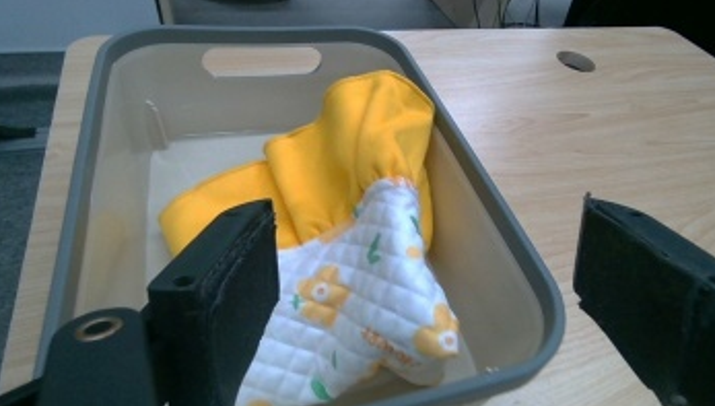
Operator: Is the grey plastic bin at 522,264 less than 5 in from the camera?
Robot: Nope
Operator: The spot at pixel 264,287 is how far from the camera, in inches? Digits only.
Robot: 3.6
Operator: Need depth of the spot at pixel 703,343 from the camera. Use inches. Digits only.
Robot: 2.6
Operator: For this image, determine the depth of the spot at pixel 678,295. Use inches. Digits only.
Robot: 2.7
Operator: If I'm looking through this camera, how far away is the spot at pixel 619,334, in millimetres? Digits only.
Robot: 84
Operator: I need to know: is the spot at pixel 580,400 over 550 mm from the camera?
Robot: Nope
